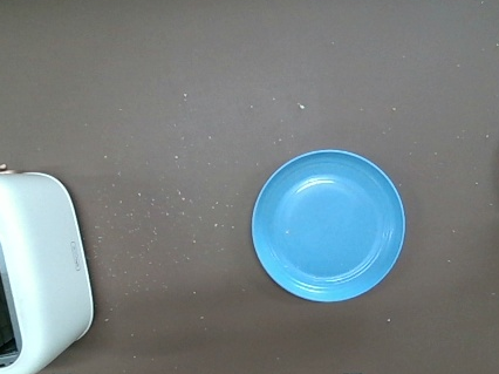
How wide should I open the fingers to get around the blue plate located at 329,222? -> 197mm.
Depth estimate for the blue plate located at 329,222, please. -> 602mm.
